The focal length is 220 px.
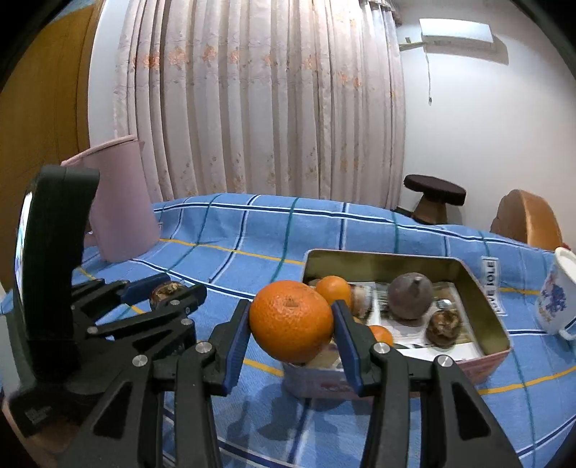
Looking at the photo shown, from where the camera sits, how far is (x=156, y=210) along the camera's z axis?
0.442 m

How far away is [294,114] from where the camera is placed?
1151mm

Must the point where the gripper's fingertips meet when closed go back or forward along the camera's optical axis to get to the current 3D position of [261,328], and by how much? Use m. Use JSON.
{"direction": "back", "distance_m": 0.030}

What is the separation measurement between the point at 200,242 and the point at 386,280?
295mm

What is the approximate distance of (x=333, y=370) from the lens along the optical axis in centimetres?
11.8

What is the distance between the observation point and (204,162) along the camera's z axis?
935 millimetres

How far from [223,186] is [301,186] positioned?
1.720 feet

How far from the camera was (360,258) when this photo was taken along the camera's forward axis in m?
0.244

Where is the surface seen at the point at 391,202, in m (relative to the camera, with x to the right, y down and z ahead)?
(1.102, -0.495, 2.200)

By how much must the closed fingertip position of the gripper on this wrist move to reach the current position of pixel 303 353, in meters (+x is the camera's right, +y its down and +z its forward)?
(0.005, 0.013, -0.034)

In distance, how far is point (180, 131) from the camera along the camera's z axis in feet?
2.599

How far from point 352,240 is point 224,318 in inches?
7.49

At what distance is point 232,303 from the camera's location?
0.240m

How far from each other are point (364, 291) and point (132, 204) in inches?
14.89

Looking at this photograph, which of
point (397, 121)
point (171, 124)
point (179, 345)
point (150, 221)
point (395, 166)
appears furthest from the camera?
point (395, 166)

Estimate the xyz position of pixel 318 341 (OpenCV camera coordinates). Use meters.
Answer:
(0.013, 0.044, 0.097)

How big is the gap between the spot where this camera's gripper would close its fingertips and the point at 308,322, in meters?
0.033

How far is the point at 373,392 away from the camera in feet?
0.203

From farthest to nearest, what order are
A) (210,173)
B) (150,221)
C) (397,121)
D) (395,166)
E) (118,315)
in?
(395,166)
(397,121)
(210,173)
(150,221)
(118,315)

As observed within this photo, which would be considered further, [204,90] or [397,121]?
[397,121]

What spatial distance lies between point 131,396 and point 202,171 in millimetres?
1053

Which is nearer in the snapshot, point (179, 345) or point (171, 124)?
point (179, 345)

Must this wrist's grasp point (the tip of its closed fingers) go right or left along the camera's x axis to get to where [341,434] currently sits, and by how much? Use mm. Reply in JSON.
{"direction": "right", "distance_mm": 36}

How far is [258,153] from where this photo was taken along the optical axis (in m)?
1.128

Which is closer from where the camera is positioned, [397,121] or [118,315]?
[118,315]

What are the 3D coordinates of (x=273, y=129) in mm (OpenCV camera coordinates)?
(-94, -644, 1074)

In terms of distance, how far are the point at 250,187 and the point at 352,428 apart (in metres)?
1.229
